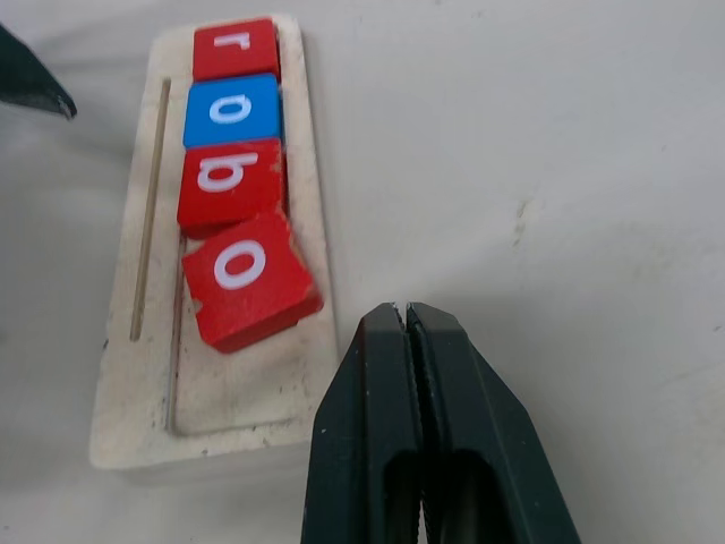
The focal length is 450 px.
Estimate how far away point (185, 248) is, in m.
0.130
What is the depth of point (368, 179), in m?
0.141
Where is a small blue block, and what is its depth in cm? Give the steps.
Pixel: (228, 110)
Edges: (186, 116), (279, 104)
Size in the image = √((279 - 186)² + (116 - 104)²) = 94 px
Real size ≈ 3.2 cm
Depth = focal length × real size / size in the image = 450 × 3.2 / 94 = 15.3 cm
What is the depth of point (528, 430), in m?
0.064
